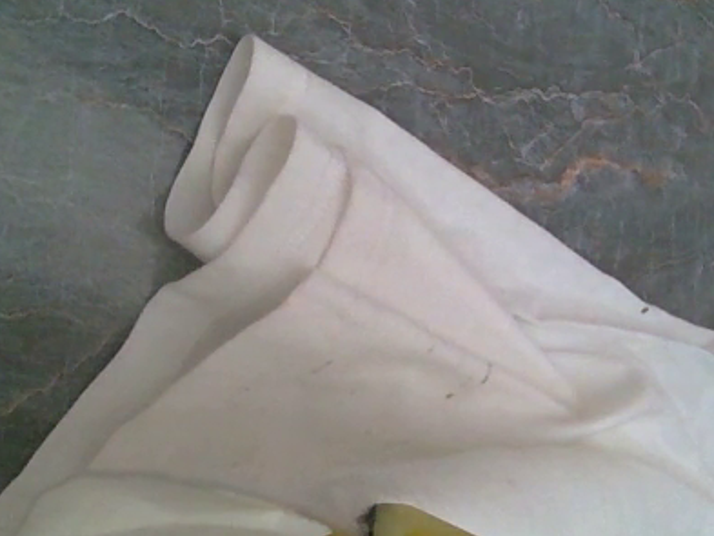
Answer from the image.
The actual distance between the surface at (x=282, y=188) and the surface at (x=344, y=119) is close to 0.037 meters.
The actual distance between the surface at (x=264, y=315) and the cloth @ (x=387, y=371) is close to 0.052 meters.
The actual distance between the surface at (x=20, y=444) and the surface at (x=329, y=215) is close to 0.102 meters.
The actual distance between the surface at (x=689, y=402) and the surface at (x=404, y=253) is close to 0.232 meters.
